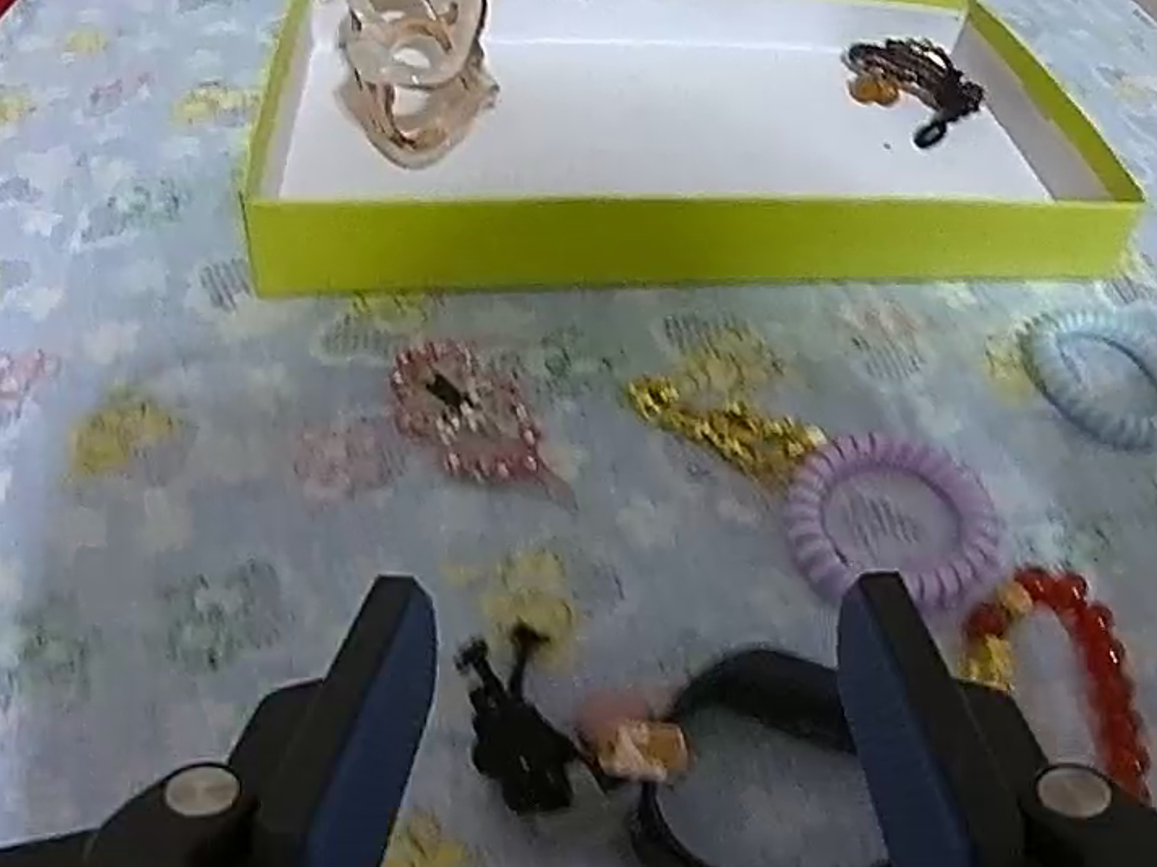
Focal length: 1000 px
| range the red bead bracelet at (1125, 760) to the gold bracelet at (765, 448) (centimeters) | 11.7 |
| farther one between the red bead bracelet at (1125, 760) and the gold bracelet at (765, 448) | gold bracelet |
